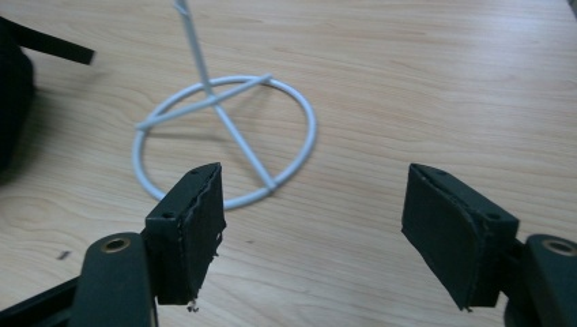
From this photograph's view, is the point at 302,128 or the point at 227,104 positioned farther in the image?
the point at 227,104

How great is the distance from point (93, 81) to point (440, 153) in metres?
0.316

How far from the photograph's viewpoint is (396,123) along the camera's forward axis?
217 millimetres

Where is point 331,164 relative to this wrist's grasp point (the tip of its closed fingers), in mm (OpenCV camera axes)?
(20, -6, 86)

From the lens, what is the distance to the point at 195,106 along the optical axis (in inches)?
8.32

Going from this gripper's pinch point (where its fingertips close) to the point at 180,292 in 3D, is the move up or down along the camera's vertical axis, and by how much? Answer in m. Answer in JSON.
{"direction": "down", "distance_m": 0.024}

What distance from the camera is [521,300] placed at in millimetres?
62

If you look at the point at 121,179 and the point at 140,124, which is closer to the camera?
the point at 121,179

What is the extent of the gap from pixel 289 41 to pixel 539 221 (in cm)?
25.4

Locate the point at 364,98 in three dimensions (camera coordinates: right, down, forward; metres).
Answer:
(0.061, -0.052, 0.238)

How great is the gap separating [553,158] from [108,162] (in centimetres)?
30.2

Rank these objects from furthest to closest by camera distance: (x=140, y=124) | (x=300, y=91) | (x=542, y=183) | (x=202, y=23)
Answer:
(x=202, y=23)
(x=300, y=91)
(x=140, y=124)
(x=542, y=183)

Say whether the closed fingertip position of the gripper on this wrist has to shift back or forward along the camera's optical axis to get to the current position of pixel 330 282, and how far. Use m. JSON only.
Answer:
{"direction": "forward", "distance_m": 0.037}

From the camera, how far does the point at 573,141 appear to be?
0.194 m

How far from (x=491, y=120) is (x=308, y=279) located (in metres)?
0.174

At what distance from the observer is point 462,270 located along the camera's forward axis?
72 millimetres

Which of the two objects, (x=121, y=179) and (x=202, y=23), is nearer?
(x=121, y=179)

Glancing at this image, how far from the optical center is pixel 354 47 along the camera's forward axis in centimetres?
28.9

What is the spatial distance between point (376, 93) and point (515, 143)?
0.333 ft

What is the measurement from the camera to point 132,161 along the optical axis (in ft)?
0.690

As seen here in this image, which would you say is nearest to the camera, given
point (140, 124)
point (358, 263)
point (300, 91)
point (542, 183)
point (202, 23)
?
point (358, 263)

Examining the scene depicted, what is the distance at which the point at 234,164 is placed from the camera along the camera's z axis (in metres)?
0.206

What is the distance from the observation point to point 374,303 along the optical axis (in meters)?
0.142

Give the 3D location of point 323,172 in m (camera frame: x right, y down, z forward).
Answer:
(0.023, 0.006, 0.195)

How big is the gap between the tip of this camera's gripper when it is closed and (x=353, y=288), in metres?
0.070

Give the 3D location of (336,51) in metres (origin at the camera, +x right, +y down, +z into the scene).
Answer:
(0.047, -0.109, 0.286)

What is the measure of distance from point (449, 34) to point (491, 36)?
38 mm
